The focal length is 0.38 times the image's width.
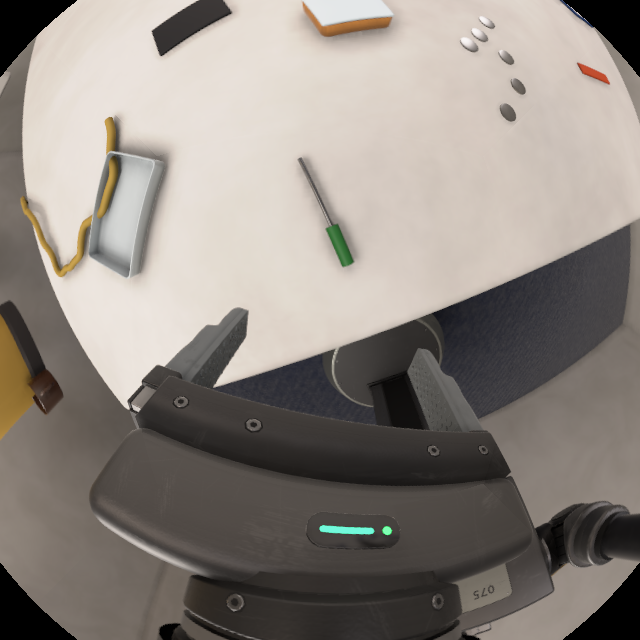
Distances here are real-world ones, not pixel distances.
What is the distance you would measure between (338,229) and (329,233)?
11 mm

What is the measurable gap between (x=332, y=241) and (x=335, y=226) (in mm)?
18

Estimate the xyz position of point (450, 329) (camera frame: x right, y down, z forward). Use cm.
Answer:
(69.2, 5.0, 115.6)

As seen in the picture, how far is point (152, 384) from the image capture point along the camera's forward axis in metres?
0.067

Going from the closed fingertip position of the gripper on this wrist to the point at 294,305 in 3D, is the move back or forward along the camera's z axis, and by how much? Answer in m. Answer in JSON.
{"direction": "forward", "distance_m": 0.165}

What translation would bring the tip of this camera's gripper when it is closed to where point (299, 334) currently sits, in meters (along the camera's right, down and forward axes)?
(-0.037, 0.005, 0.183)

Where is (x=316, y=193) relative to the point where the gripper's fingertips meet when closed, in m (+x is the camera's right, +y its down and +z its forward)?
(-0.012, -0.157, 0.096)

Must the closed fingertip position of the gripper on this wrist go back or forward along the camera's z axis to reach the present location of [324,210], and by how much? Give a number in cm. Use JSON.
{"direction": "forward", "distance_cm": 10.4}

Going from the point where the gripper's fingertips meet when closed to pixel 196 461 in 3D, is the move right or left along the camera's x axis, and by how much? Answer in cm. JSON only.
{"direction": "left", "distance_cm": 3.4}

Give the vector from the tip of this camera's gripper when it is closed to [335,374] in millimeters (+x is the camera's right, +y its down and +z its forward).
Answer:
(56, 212, 838)

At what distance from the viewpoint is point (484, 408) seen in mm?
1398

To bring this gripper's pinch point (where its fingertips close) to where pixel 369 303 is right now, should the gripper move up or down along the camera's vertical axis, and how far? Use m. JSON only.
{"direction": "up", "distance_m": 0.036}

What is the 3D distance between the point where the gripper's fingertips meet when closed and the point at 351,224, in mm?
177

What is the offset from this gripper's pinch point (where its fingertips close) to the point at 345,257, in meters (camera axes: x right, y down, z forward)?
(0.021, -0.087, 0.120)

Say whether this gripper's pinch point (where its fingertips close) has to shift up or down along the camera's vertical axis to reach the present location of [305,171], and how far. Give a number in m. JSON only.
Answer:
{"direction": "up", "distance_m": 0.182}

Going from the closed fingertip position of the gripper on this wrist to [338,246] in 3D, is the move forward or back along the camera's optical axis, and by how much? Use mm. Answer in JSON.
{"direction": "forward", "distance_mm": 116}

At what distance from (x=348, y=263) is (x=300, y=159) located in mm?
135

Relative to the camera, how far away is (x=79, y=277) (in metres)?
0.311

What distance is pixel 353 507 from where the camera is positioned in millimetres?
39

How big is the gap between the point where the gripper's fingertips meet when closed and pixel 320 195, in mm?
186
